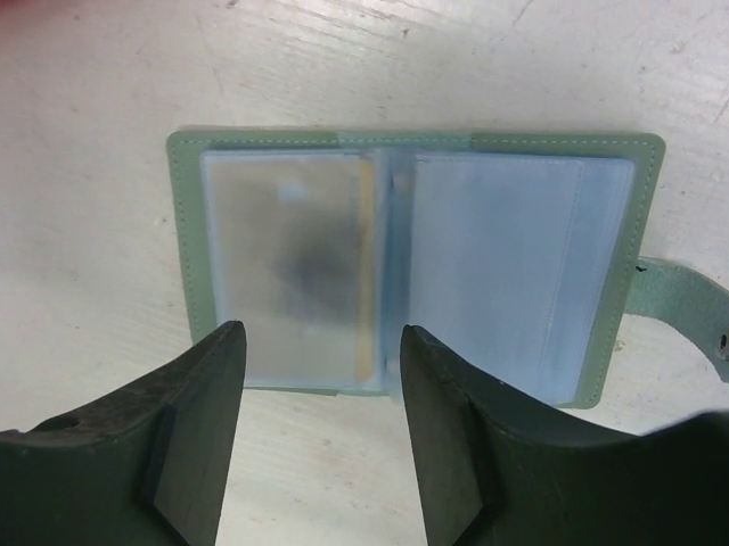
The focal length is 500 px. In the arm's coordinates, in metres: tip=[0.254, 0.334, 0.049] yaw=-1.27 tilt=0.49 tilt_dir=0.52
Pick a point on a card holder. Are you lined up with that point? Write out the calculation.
Card holder: pixel (360, 233)
Where the gripper would land: (333, 286)
Offset right in the picture ≈ 0.008 m
Offset up in the picture ≈ 0.020 m
Picture right, in the arm's axes = (cos(yaw), sin(yaw)) = (cos(-1.27), sin(-1.27)) = (0.296, -0.955)
Picture up, in the arm's axes = (-sin(yaw), cos(yaw)) = (0.955, 0.296)
Move = offset right × picture right + offset up × picture up = 0.008 × (0.296, -0.955) + 0.020 × (0.955, 0.296) = (0.021, -0.002) m
Target = tip + move = (0.254, 0.334) + (0.021, -0.002) = (0.275, 0.332) m
Distance to move = √(0.021² + (-0.002)²) = 0.021 m
Lined up (within 0.02 m)? 0.021 ≥ 0.02, so no
